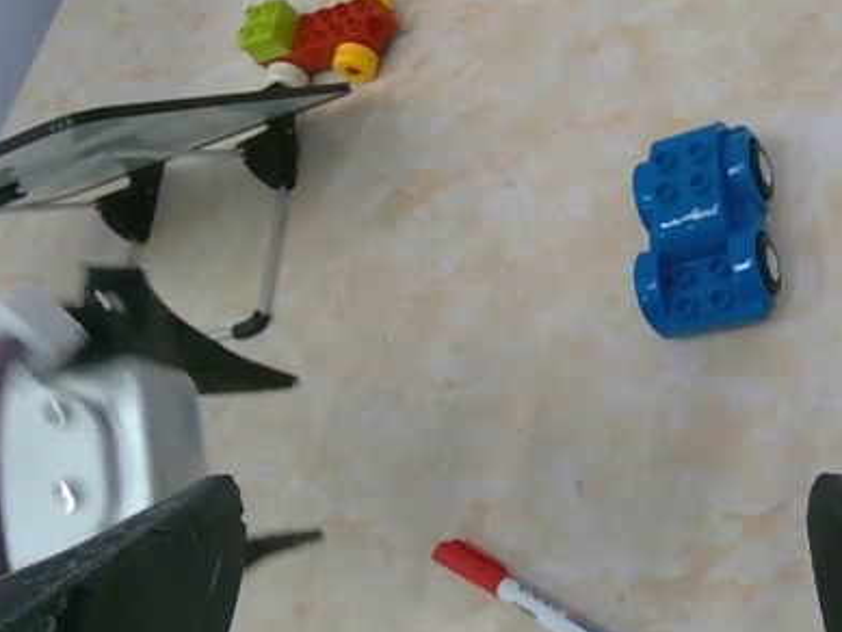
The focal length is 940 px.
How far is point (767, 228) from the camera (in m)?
0.424
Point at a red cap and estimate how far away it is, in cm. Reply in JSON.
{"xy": [459, 555], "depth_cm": 43.3}
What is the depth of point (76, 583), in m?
0.094
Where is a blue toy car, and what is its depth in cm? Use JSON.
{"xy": [708, 267], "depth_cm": 40.6}
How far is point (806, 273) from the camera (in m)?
0.406
